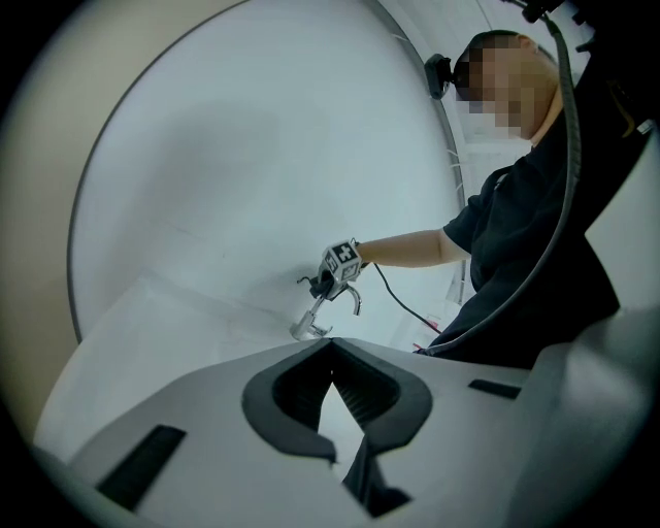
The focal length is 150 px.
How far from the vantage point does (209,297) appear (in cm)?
36.9

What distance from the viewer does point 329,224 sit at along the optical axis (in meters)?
0.57

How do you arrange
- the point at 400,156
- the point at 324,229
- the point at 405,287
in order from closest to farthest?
the point at 324,229 → the point at 400,156 → the point at 405,287

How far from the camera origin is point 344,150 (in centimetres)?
53.4

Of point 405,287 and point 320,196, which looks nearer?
point 320,196

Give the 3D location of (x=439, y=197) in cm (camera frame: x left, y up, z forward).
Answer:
(-98.9, 58.5, 119.6)

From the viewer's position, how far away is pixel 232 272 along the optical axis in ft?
1.32

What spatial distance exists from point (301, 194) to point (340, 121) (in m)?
0.36

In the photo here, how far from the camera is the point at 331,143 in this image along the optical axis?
0.49 meters

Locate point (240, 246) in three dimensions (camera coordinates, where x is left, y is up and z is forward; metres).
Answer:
(0.258, 0.041, 0.405)

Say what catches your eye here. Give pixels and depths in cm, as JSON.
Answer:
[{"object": "faucet", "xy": [310, 323], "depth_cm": 53.7}, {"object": "cloth", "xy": [318, 286], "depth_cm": 49.8}]

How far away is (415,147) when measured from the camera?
83.3 cm

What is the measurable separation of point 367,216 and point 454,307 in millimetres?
1058

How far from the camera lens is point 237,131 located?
1.028 feet

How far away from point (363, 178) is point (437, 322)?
1.14 meters

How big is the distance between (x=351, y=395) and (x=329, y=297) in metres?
0.43

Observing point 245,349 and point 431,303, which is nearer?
point 245,349

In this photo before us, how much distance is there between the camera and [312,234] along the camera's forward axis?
53.8cm
